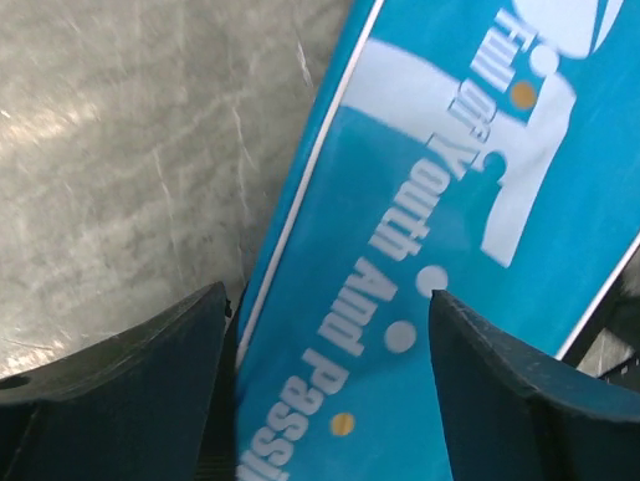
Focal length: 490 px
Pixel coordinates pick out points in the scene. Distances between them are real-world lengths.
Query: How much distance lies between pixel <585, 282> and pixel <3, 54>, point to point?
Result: about 241 millimeters
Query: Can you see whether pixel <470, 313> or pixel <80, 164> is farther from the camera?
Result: pixel <80, 164>
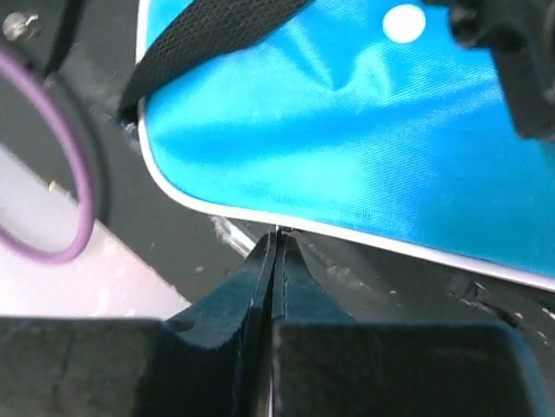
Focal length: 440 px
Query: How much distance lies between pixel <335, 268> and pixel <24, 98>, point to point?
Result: about 179 millimeters
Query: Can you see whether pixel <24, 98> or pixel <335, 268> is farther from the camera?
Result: pixel <24, 98>
